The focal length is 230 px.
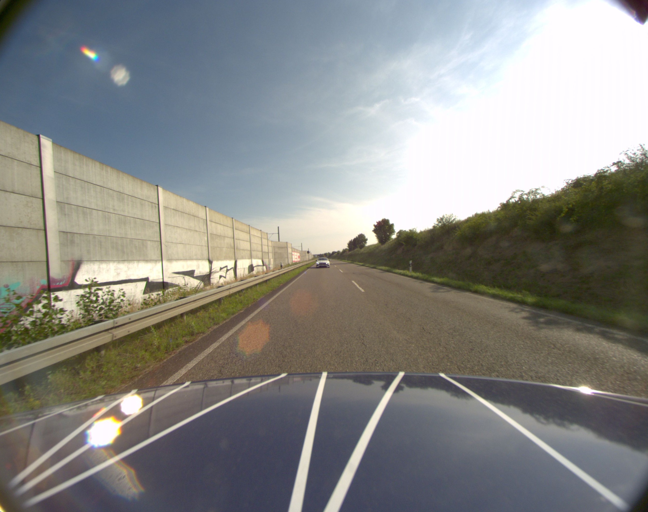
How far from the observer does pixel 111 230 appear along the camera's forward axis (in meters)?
9.54

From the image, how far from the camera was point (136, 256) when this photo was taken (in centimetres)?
1072

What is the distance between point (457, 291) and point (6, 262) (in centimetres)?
1462

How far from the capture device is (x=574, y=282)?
26.5 ft

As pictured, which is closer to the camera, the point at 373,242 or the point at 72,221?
the point at 72,221

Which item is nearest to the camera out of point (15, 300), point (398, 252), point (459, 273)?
point (15, 300)

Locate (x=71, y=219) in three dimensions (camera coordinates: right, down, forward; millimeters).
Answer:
(-9018, -1381, 8087)

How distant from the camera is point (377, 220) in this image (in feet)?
176

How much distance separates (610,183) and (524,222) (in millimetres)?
4378

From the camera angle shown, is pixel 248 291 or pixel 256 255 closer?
pixel 248 291

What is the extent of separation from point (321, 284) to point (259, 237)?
19.9m

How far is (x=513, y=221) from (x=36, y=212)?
22018 millimetres

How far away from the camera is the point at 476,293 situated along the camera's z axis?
847 centimetres

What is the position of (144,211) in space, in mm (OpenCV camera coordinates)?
(-9026, -2365, 11379)

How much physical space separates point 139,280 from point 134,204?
357 centimetres

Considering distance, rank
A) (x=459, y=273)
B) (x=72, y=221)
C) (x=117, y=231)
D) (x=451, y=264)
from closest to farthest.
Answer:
(x=72, y=221) → (x=117, y=231) → (x=459, y=273) → (x=451, y=264)

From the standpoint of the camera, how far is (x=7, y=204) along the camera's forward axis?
6.47m

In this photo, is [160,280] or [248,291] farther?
[160,280]

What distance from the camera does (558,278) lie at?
8776mm

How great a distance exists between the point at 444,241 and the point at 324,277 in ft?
45.1

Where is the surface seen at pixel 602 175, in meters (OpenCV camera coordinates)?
(11.02, -3.29, 9.04)

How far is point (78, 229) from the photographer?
828 centimetres

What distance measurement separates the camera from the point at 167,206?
13.1 meters
